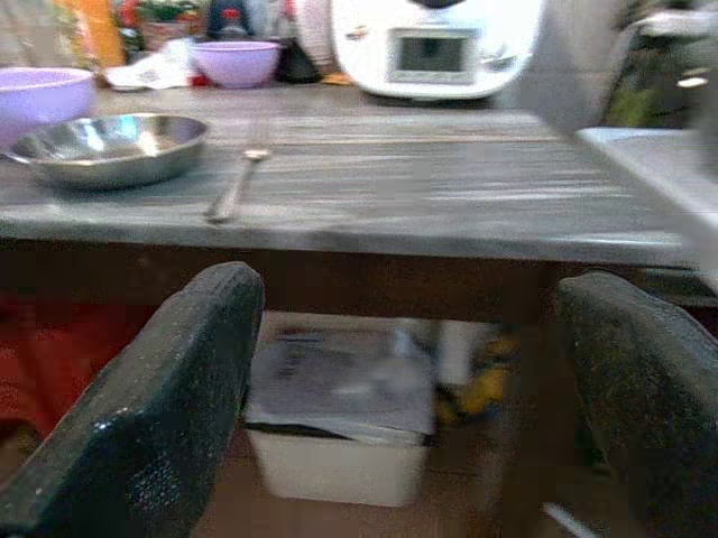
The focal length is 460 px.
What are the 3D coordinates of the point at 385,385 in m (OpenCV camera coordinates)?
(0.047, 0.214, 0.792)

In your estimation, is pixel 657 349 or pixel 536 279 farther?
pixel 536 279

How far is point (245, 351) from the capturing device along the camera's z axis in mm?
87

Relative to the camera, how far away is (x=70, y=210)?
1.069 ft

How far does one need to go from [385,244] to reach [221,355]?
0.225m

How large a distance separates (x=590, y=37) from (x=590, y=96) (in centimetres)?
10.8

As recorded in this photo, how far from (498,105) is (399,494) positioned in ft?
2.263

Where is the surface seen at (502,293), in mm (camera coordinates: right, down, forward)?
(100, 21, 315)

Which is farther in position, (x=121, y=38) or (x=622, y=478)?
(x=121, y=38)

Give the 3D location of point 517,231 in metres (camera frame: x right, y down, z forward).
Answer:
(0.103, -0.020, 0.294)

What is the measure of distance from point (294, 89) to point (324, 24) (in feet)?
0.518

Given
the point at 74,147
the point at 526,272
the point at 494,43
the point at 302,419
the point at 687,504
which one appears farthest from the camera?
the point at 302,419

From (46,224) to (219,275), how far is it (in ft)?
0.969

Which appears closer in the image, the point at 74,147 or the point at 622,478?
the point at 622,478

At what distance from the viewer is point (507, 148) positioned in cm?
45.0

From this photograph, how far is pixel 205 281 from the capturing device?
0.274ft

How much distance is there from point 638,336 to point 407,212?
25.2cm

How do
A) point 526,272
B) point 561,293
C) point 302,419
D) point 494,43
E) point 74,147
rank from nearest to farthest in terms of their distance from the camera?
point 561,293 → point 526,272 → point 74,147 → point 494,43 → point 302,419

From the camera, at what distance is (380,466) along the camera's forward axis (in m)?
0.790

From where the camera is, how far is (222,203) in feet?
1.085

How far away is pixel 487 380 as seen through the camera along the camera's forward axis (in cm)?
80.6

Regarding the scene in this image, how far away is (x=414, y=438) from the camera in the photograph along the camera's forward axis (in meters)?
0.729

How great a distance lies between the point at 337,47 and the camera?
0.629 m
